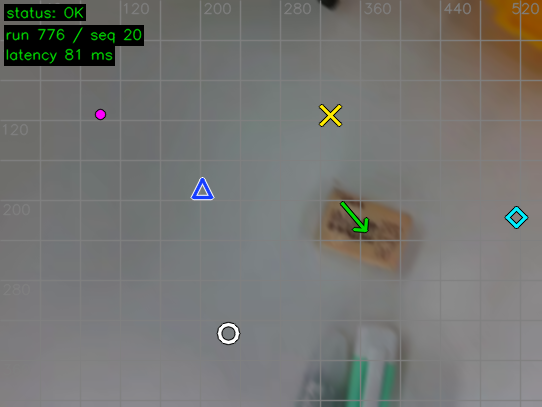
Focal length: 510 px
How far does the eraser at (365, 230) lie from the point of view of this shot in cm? Roughly 19.2 centimetres
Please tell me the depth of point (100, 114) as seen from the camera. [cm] Roughly 20.9 centimetres
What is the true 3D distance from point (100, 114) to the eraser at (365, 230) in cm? Roughly 11.5 centimetres
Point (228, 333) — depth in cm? Roughly 20.1 centimetres
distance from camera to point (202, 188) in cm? Roughly 20.5 centimetres
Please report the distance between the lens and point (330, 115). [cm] Roughly 20.6 centimetres
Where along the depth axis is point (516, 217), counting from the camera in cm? Roughly 20.1 centimetres
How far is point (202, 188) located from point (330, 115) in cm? Roughly 5.9 centimetres
